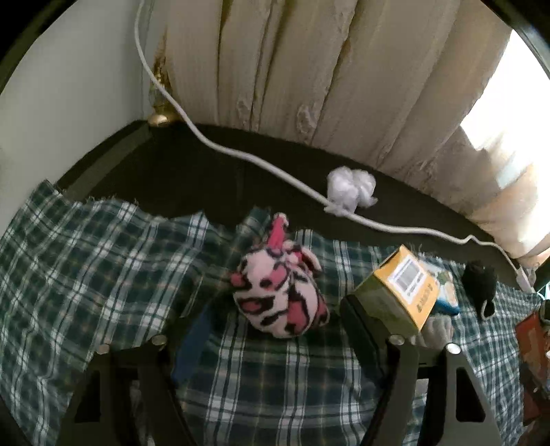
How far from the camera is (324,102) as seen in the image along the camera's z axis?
241 mm

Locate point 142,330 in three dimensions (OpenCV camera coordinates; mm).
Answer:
(-67, 45, 83)

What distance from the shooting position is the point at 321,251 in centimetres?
16.8

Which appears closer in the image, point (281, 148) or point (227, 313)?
point (227, 313)

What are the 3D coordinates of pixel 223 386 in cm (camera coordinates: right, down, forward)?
(-2.8, 7.7, 9.0)

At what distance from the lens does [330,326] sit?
128mm

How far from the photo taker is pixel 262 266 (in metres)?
0.10

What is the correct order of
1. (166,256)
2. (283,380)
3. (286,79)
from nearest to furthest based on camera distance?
(283,380) < (166,256) < (286,79)

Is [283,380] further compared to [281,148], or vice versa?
[281,148]

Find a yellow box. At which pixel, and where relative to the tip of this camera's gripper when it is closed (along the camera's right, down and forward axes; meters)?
(400, 292), offset (0.065, -0.008, -0.035)

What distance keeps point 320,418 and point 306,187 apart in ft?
0.66

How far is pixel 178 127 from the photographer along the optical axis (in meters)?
0.27

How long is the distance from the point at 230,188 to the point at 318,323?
14.6 cm

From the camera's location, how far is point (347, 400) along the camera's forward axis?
0.10 metres

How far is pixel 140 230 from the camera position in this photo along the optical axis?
13.6cm

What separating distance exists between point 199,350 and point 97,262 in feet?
0.33

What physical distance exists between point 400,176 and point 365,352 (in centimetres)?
34.5

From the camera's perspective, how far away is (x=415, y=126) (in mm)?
232
